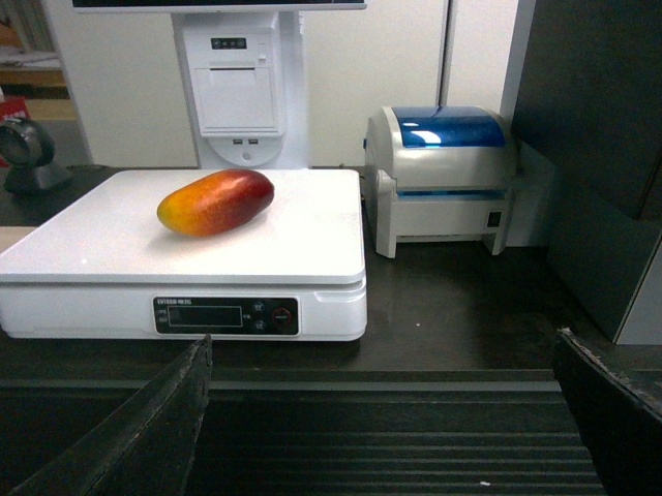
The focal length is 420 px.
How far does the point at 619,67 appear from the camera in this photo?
0.30m

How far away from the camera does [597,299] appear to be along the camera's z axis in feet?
1.44

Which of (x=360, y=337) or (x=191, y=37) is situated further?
(x=191, y=37)

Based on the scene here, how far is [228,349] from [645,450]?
1.223 ft

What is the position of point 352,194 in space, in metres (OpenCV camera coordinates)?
(0.015, -0.078, 0.523)

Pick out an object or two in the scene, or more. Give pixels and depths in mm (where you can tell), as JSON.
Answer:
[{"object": "mango", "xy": [215, 200], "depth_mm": 402}, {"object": "scale", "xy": [102, 249]}, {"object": "ribbed checkout", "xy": [383, 434], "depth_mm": 419}]

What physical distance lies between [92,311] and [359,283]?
245 millimetres

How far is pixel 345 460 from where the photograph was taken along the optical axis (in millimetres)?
435

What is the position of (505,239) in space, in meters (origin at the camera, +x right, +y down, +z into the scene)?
(0.220, -0.024, 0.559)

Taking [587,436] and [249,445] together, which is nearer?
[587,436]

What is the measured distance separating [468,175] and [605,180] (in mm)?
191

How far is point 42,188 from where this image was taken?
763 mm

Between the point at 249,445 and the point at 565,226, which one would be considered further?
the point at 565,226

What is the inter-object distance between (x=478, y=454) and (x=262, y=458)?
8.91 inches

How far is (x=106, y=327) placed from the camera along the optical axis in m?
0.39

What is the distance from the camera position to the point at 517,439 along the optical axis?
16.46 inches

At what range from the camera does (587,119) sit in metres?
0.34

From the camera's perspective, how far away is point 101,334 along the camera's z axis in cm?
39.4
